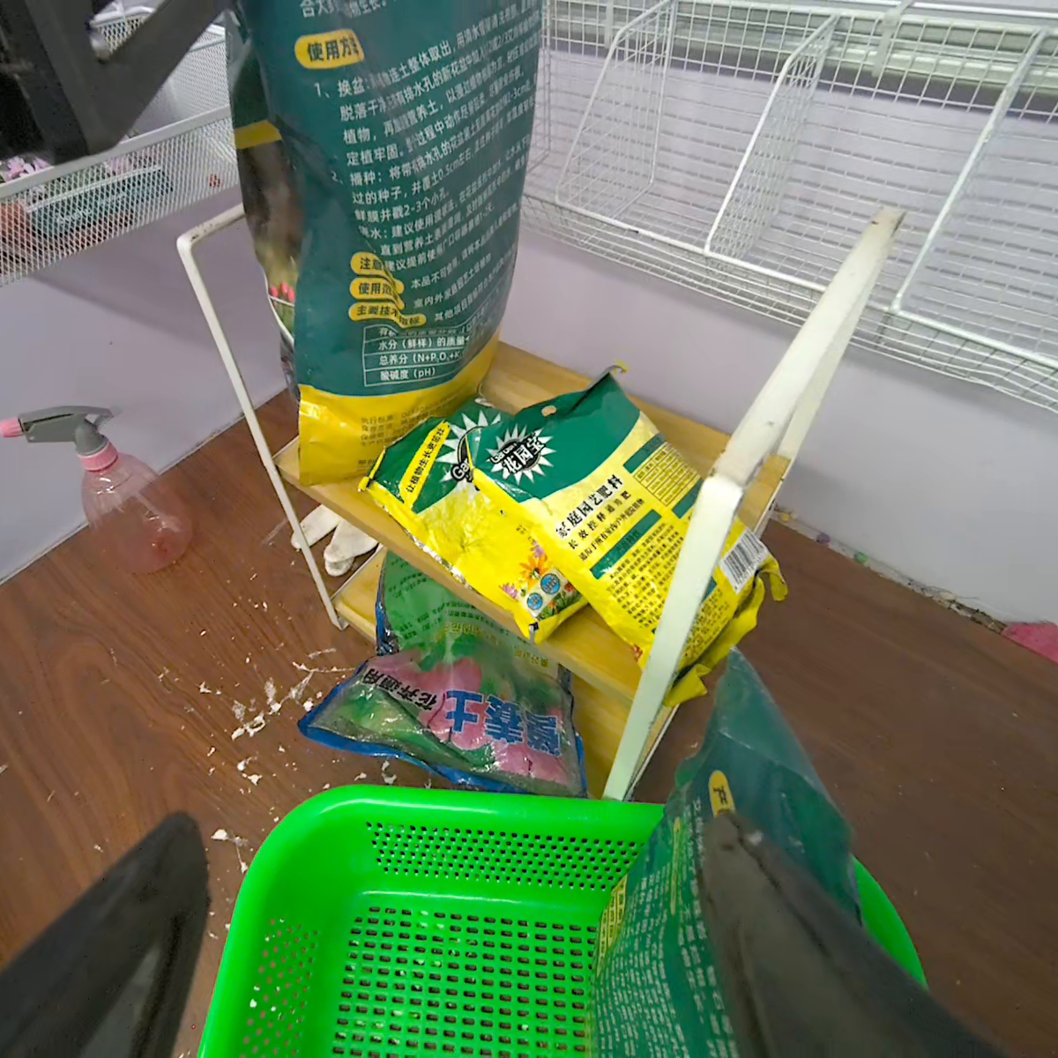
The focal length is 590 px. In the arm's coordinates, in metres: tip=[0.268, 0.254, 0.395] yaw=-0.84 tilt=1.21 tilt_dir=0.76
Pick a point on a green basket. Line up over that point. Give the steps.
Green basket: at (477, 856)
Spot straight below the gripper: (483, 1036)
Gap right in the picture ~ -0.001 m
Gap up in the picture ~ 0.084 m
Picture right, in the arm's axes = (cos(yaw), sin(yaw)) = (cos(-0.84), sin(-0.84)) = (0.667, -0.745)
Picture up, in the arm's axes = (-sin(yaw), cos(yaw)) = (0.745, 0.667)
Move = gap right * picture right + gap up * picture up = -0.001 * (0.667, -0.745) + 0.084 * (0.745, 0.667) = (0.062, 0.057) m
Target = tip + move = (0.268, 0.254) + (0.062, 0.057) = (0.330, 0.311) m
Length of the move = sqrt(0.062**2 + 0.057**2) = 0.084 m
Already lined up (within 0.02 m)? 0.084 >= 0.02, so no
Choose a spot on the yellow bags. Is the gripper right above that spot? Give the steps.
Yellow bags: at (597, 512)
Spot straight below the gripper: (483, 1036)
Gap right in the picture ~ 0.065 m
Gap up in the picture ~ 0.173 m
Picture right, in the arm's axes = (cos(yaw), sin(yaw)) = (cos(-0.84), sin(-0.84)) = (0.667, -0.745)
Picture up, in the arm's axes = (-sin(yaw), cos(yaw)) = (0.745, 0.667)
Move = gap right * picture right + gap up * picture up = 0.065 * (0.667, -0.745) + 0.173 * (0.745, 0.667) = (0.172, 0.067) m
Target = tip + move = (0.268, 0.254) + (0.172, 0.067) = (0.440, 0.321) m
Length of the move = sqrt(0.172**2 + 0.067**2) = 0.185 m
Lined up (within 0.02 m)? 0.185 >= 0.02, so no
